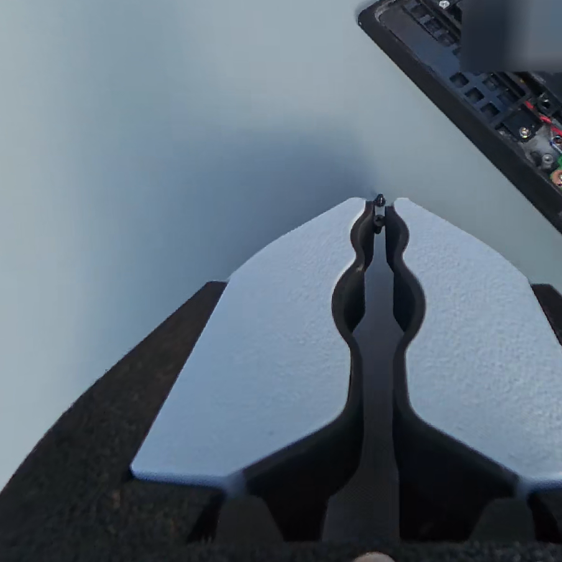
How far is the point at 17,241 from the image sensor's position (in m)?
0.177

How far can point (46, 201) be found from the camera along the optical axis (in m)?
0.180

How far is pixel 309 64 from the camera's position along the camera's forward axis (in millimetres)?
183

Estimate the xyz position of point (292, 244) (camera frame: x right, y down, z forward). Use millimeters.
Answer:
(4, -8, 107)

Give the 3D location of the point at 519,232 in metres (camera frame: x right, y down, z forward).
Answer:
(0.081, -0.017, 0.155)

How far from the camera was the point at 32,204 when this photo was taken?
18.0 centimetres

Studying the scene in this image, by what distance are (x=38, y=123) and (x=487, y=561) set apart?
0.191 m

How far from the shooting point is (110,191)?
0.584 ft

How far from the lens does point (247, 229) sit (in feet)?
0.553

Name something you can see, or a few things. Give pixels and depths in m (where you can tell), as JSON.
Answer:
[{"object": "opened laptop", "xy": [544, 163], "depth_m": 0.151}, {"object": "tiny black screw", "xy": [379, 204]}]

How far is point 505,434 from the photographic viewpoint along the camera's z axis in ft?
0.212

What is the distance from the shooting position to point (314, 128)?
0.175 meters
